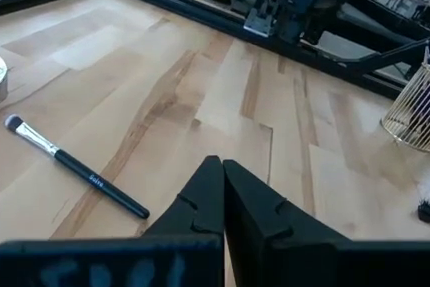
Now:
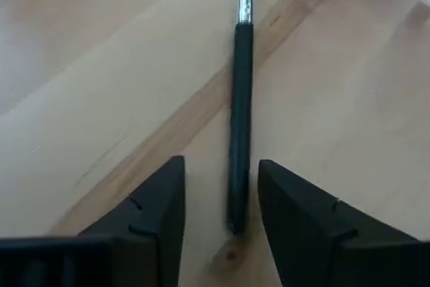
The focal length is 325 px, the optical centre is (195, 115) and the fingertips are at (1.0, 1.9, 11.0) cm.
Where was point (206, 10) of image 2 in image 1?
[96, 133]
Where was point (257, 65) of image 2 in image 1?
[128, 155]
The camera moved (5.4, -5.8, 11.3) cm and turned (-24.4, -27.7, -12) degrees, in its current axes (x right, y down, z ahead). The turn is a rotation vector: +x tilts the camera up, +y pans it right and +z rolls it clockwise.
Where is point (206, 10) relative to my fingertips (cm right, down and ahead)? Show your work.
In image 1: (96, 133)
Lens distortion: small
With the camera's turn undone = (96, 133) rotated by (24.4, 27.7, 12) degrees = (271, -17)
Disparity in x = 271 - 206 = 65 px
Pixels from centre = 271 - 195 = 76 px
Depth = (focal length * move right - pixels from centre * move ahead) / disparity = (325 * 5.4 - 76 * 11.3) / 65 = (1755 - 858.8) / 65 = 896.2 / 65 = 13.8 cm
Right of the camera = (x - centre x) * depth / focal length = (206 - 195) * 13.8 / 325 = 0.5 cm
Down from the camera = (y - centre y) * depth / focal length = (10 - 115) * 13.8 / 325 = -4.5 cm
Offset = (right, down, depth) - fingertips = (0.5, -4.5, 13.8) - (1.0, 1.9, 11.0) = (-0.5, -6.4, 2.8) cm
If I closed now, would that point be between the fingertips? no
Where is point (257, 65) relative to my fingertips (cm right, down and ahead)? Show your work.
In image 1: (128, 155)
Lens distortion: small
With the camera's turn undone = (128, 155) rotated by (24.4, 27.7, 12) degrees = (299, 12)
Disparity in y = 12 - 65 = -53 px
Pixels from centre = 12 - 115 = -103 px
Depth = (focal length * move down - pixels from centre * move ahead) / disparity = (325 * (-5.8) - (-103) * 11.3) / (-53) = (-1885 - (-1163.9)) / (-53) = -721.1 / (-53) = 13.6 cm
Right of the camera = (x - centre x) * depth / focal length = (257 - 195) * 13.6 / 325 = 2.6 cm
Down from the camera = (y - centre y) * depth / focal length = (65 - 115) * 13.6 / 325 = -2.1 cm
Offset = (right, down, depth) - fingertips = (2.6, -2.1, 13.6) - (1.0, 1.9, 11.0) = (1.6, -4.0, 2.6) cm
If I closed now, would that point be between the fingertips? no
